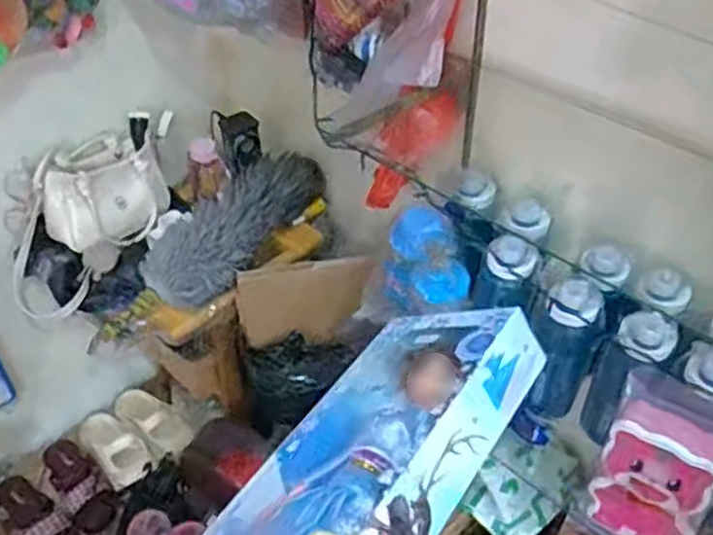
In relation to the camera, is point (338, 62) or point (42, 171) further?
point (42, 171)

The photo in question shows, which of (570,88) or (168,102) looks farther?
(168,102)

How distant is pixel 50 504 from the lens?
57.68 inches

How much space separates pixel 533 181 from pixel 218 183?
0.562 m

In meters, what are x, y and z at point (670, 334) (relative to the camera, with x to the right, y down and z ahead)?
(0.363, 0.077, 0.813)

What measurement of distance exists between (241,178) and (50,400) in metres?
0.703

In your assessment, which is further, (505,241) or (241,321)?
(241,321)

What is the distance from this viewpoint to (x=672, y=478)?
0.771 metres

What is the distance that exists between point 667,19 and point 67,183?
956mm

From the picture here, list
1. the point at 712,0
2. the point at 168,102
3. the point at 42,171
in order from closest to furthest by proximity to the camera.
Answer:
1. the point at 712,0
2. the point at 42,171
3. the point at 168,102

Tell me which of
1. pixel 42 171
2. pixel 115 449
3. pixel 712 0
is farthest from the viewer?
pixel 115 449

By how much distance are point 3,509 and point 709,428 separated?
54.36 inches

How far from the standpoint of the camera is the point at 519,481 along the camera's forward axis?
3.704 feet

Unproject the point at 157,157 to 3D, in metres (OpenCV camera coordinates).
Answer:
(-0.381, -0.211, 1.343)

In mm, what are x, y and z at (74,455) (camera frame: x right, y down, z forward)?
(-645, 430, 1608)

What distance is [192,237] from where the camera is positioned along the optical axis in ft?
4.006

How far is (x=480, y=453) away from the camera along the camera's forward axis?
0.427 metres

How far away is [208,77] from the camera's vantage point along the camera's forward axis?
1.354m

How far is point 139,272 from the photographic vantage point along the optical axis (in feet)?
3.958

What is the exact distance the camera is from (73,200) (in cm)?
122.0

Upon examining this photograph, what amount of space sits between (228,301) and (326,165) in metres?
0.393

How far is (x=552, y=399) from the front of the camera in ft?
3.059

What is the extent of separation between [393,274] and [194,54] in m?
0.602
